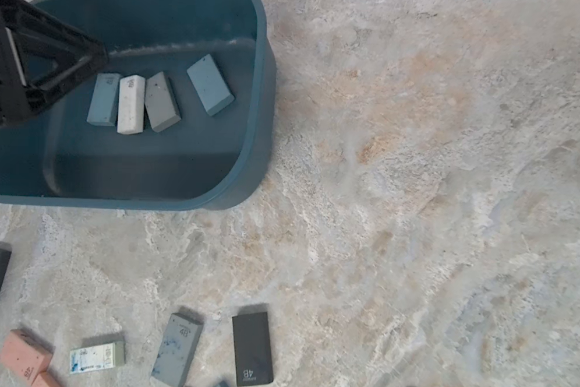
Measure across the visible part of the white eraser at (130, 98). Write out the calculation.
True size: about 4.9 cm
Edges: (129, 134), (132, 75)
Size in pixels = sqrt((132 - 129)^2 + (134 - 75)^2) = 59 px
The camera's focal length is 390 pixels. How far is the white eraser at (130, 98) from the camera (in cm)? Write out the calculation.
Depth = focal length * true size / size in pixels = 390 * 4.9 / 59 = 32.4 cm
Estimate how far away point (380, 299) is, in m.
0.269
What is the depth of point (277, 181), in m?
0.307
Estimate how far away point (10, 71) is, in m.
0.205
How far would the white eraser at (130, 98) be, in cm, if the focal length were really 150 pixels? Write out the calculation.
Depth = focal length * true size / size in pixels = 150 * 4.9 / 59 = 12.5 cm
